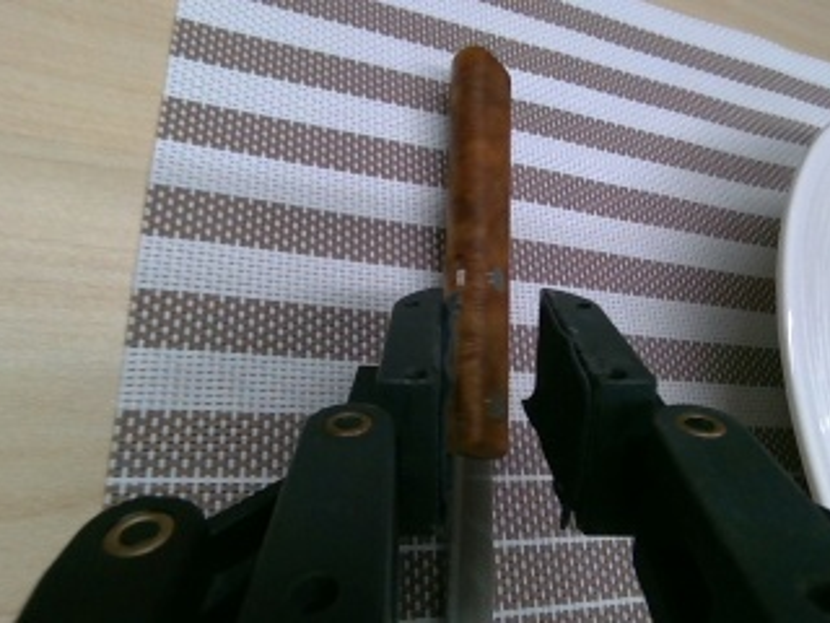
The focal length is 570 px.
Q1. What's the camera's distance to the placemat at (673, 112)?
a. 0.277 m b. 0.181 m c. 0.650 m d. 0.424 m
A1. b

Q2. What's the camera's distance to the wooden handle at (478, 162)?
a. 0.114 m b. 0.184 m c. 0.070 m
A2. a

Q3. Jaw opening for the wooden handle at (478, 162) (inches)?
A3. 0.4 in

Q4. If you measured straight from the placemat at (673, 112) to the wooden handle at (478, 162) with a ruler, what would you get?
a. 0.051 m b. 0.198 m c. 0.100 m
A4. c

